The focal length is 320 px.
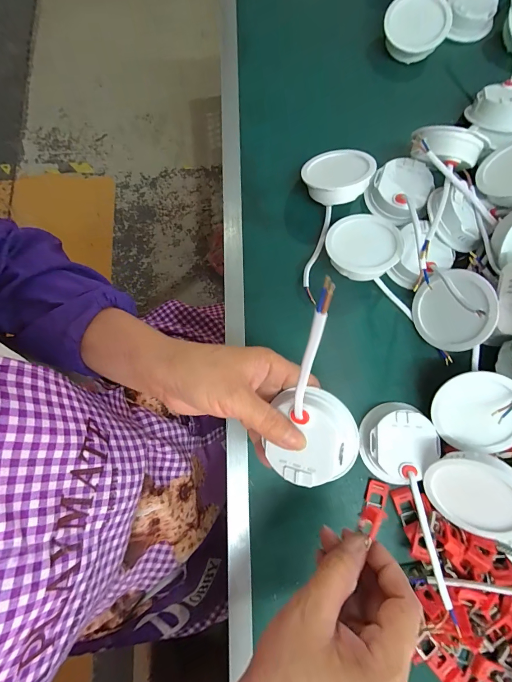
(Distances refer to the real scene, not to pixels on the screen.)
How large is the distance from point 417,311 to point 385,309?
0.030m

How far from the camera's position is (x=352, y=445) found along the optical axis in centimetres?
22.3

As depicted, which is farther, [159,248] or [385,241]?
[159,248]

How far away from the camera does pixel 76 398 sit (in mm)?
231

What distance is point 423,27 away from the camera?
1.204 ft

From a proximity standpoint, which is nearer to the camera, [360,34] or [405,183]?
[405,183]

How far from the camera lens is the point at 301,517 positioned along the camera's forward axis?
0.295 metres

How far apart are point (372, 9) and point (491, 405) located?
551 mm

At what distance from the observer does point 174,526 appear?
317 mm

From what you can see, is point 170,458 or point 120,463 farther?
point 170,458

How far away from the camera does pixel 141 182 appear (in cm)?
126.3

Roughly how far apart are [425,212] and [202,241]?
3.263 feet

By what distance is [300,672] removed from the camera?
167mm

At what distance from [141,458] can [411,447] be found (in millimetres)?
230

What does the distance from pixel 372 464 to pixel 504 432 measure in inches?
4.41

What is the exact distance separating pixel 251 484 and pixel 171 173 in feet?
4.220

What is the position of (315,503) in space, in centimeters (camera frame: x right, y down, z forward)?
(5.5, 15.0, 29.8)

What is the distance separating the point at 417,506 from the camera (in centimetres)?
28.4

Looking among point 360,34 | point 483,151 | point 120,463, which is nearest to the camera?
point 120,463

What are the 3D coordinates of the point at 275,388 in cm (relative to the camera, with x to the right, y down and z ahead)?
(1.5, 3.6, 24.5)

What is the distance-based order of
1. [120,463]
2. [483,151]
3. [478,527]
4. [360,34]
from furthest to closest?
[360,34] > [483,151] > [478,527] > [120,463]

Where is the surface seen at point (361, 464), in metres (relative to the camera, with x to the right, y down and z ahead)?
(0.099, 0.116, 0.302)

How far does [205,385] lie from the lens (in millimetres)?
214
